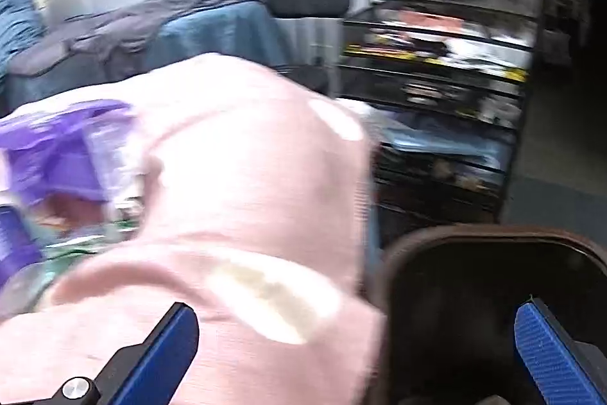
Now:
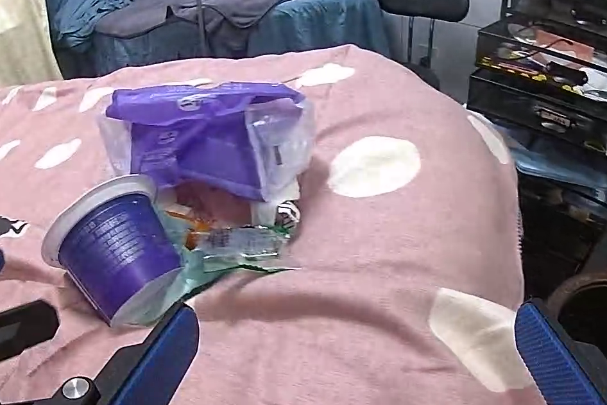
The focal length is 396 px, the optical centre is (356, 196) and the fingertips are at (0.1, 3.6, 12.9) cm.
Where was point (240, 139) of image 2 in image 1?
[85, 150]
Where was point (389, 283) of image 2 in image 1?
[177, 249]
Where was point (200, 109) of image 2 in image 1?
[52, 129]
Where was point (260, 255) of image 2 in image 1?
[91, 241]
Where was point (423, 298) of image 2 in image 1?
[199, 258]
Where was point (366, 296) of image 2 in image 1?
[156, 262]
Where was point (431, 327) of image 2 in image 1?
[207, 283]
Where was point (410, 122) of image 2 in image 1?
[239, 113]
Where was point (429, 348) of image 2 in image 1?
[206, 301]
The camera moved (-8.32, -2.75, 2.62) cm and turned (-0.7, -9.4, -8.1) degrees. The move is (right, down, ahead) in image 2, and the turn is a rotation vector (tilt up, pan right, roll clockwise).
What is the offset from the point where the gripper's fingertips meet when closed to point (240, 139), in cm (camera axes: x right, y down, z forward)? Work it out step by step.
In image 1: (85, 150)
Lens distortion: too large to triangulate
Depth ~ 26.5 cm
Right of the camera ~ -8.1 cm
Down from the camera ~ -3.9 cm
Offset = (right, down, depth) - fingertips = (-8.1, -3.9, 26.5) - (0.1, 3.6, 12.9) = (-8.2, -7.5, 13.6) cm
Would the fingertips close on that exact spot? no
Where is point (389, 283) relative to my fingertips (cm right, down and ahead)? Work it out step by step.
In image 1: (177, 249)
Lens distortion: too large to triangulate
Depth ~ 18.5 cm
Right of the camera = (x - centre x) * depth / focal length = (389 - 356) * 18.5 / 396 = 1.5 cm
Down from the camera = (y - centre y) * depth / focal length = (283 - 196) * 18.5 / 396 = 4.1 cm
Offset = (right, down, depth) - fingertips = (1.5, 4.1, 18.5) - (0.1, 3.6, 12.9) = (1.4, 0.5, 5.6) cm
Would the fingertips close on that exact spot? no
